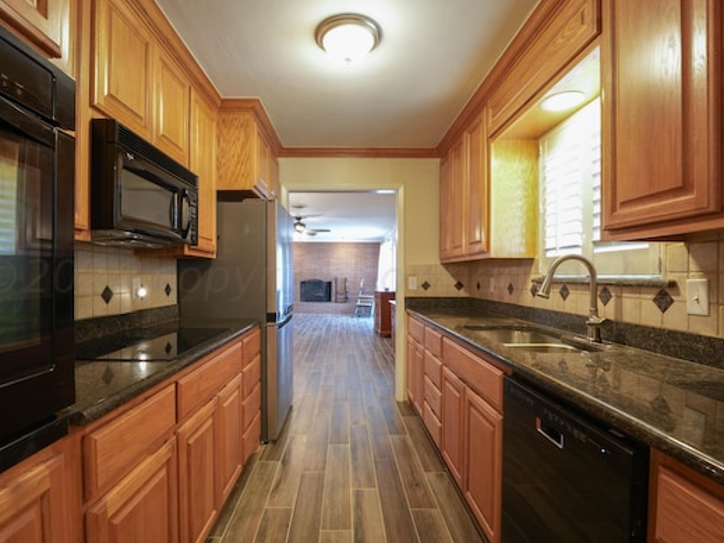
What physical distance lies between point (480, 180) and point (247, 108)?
65.1 inches

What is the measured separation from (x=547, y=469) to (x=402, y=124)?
2466mm

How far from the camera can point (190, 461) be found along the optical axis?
50.0 inches

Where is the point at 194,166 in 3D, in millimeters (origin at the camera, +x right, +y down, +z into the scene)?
(-966, -597, 1980)

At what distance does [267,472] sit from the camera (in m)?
2.05

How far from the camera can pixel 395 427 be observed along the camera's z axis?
2.72 m

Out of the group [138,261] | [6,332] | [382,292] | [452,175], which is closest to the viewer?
[6,332]

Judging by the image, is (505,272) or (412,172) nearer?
(505,272)

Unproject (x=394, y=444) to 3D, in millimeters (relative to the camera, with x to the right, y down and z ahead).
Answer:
(216, 1213, 2451)

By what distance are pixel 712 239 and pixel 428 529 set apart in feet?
5.26

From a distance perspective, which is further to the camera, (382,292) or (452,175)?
(382,292)

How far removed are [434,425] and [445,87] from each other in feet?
7.13

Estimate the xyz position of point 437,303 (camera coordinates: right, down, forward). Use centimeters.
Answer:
(68, 30, 329)

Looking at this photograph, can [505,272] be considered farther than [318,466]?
Yes

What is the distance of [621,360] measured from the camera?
129cm

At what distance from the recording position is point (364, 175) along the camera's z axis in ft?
10.9

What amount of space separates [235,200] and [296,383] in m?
2.12

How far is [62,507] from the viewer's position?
0.71 meters

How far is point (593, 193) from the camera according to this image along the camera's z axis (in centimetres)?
186

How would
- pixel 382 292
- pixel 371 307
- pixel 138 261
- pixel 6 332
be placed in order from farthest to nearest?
pixel 371 307
pixel 382 292
pixel 138 261
pixel 6 332

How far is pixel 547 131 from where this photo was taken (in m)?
2.23

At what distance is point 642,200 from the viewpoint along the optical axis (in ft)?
3.72

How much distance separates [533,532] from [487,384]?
514mm
